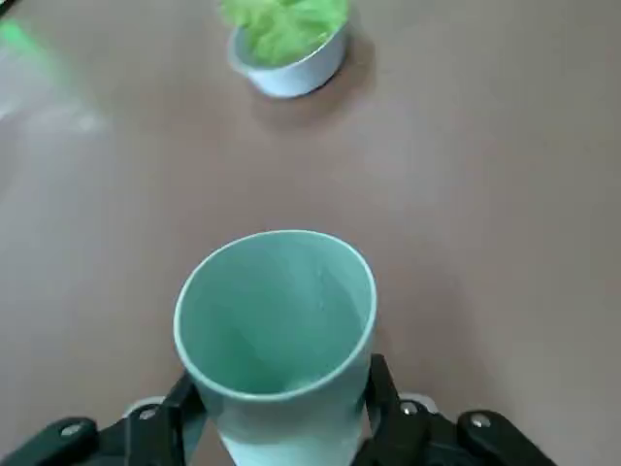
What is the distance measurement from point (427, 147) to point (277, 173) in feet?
0.44

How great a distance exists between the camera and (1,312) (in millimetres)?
391

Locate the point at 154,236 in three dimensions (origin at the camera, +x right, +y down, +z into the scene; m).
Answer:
(-0.153, 0.002, 0.365)

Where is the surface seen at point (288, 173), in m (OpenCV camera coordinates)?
(-0.021, -0.056, 0.343)

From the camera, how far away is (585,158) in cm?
26.1

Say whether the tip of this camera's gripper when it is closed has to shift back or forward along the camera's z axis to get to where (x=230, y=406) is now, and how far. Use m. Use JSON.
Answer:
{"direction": "back", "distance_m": 0.050}

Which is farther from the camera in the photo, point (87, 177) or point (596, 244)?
point (87, 177)

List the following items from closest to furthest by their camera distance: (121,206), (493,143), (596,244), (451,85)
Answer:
(596,244), (493,143), (451,85), (121,206)

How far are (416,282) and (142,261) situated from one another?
0.25 m

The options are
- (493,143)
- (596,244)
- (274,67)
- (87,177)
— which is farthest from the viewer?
(87,177)

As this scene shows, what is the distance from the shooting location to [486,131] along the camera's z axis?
0.968ft

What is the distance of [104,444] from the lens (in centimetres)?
10.0

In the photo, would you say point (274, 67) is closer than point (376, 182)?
No

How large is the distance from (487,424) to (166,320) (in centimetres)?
28.1

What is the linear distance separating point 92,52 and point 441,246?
0.60m

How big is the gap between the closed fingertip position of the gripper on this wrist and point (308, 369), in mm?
31

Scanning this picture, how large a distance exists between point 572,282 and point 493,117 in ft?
0.46

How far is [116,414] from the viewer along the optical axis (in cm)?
29.6

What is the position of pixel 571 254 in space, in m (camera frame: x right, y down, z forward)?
(0.166, 0.013, 0.238)

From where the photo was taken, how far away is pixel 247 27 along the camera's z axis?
38.2 centimetres

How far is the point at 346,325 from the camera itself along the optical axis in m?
0.16

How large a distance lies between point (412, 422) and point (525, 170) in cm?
23.7

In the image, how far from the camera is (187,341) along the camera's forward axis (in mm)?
126

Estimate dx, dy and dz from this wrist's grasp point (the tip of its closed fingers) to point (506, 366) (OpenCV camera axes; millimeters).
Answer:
(126, 25, 68)

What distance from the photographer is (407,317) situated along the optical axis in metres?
0.26

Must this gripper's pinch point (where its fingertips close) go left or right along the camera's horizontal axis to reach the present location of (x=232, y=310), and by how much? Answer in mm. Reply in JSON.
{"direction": "left", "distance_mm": 24}
